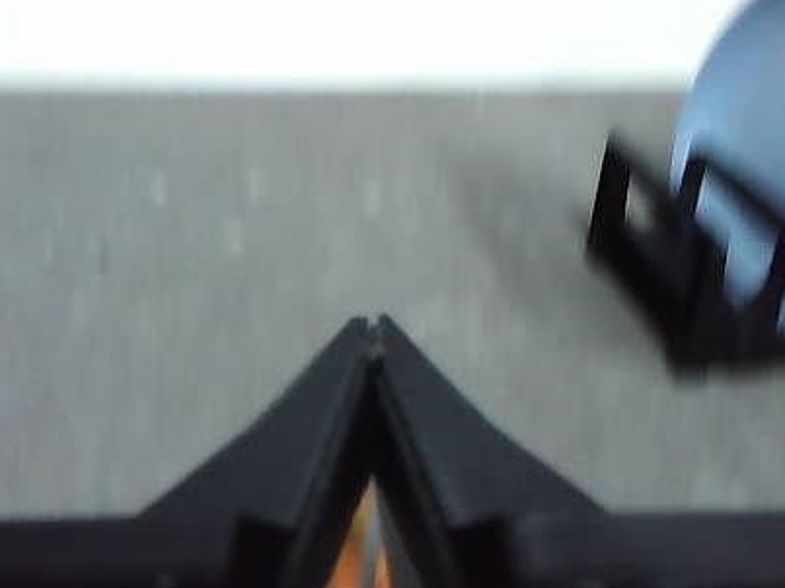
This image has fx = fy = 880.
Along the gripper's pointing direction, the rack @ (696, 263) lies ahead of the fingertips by 11.1 inches.
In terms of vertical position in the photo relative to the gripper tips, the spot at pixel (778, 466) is further down.
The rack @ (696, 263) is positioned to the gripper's right.
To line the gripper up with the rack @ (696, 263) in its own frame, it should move 6.2 inches to the right and 4.9 inches down.
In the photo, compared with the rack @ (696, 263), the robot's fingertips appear lower.
